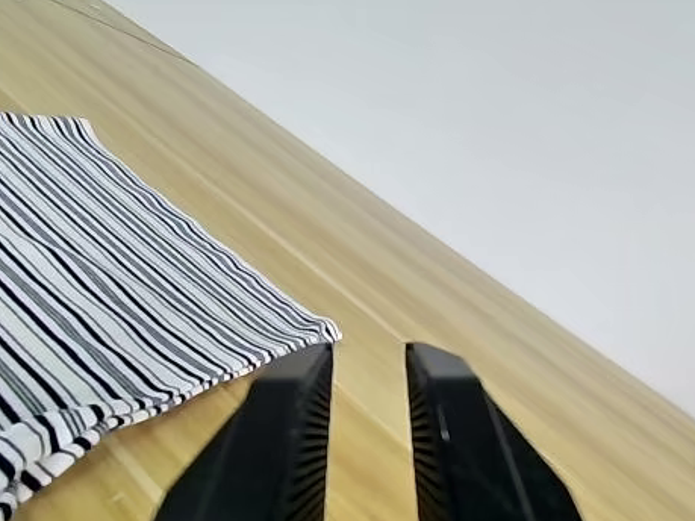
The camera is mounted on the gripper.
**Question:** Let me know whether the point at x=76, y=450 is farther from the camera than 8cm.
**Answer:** Yes

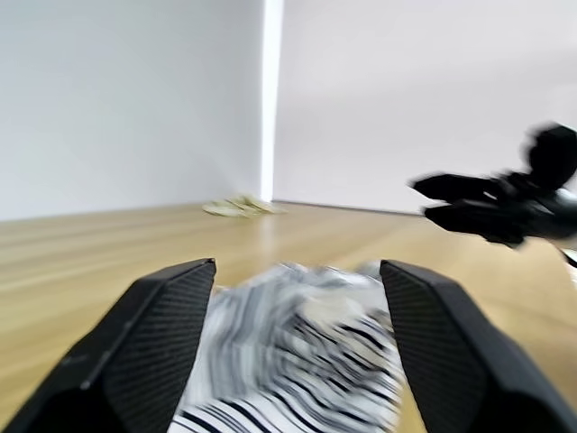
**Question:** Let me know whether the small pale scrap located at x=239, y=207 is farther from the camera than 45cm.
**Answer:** Yes

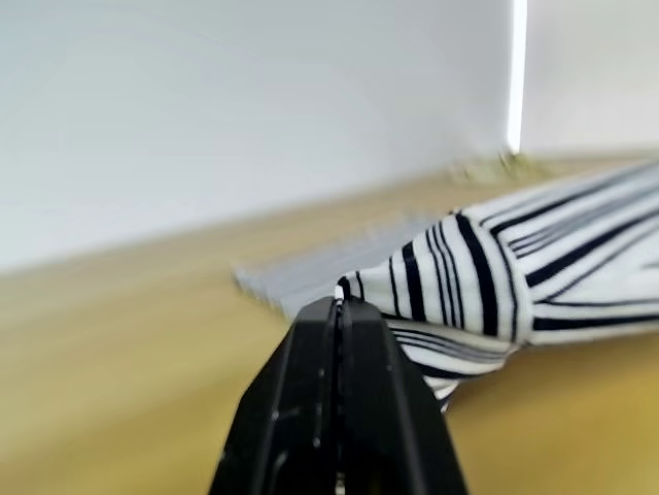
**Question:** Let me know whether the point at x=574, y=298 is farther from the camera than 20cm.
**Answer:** No

